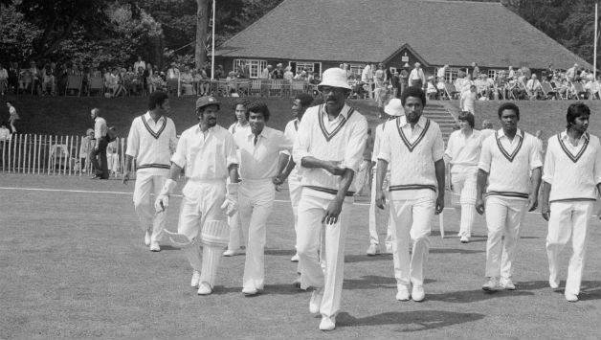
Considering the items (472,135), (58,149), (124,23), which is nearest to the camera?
(472,135)

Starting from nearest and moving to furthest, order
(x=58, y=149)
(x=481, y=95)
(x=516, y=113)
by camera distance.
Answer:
(x=516, y=113) < (x=58, y=149) < (x=481, y=95)

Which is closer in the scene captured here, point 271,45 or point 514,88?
point 514,88

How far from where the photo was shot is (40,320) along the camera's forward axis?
10133 millimetres

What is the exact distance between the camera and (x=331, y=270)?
10.1 metres

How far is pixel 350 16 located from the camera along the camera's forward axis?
71.7 m

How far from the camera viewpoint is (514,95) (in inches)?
2146

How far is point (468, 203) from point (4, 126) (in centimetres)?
2284

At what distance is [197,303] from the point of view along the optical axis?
1117cm

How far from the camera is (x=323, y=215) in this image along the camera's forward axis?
33.5 ft

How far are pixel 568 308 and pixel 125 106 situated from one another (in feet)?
116

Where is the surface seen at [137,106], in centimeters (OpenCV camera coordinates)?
(-699, -270, 4497)

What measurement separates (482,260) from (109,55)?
50.6m

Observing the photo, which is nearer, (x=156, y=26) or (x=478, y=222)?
(x=478, y=222)

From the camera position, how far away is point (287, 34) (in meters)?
69.4

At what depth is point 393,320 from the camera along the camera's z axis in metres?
10.5

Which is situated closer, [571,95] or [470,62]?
[571,95]

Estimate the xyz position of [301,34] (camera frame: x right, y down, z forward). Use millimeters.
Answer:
(95, -8914, 69375)

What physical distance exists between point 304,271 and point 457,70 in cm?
5982

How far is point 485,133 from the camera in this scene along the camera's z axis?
1761cm

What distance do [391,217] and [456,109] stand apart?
126ft

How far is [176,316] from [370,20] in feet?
206

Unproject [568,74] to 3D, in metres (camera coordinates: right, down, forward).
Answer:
(14.35, -5.12, 56.16)
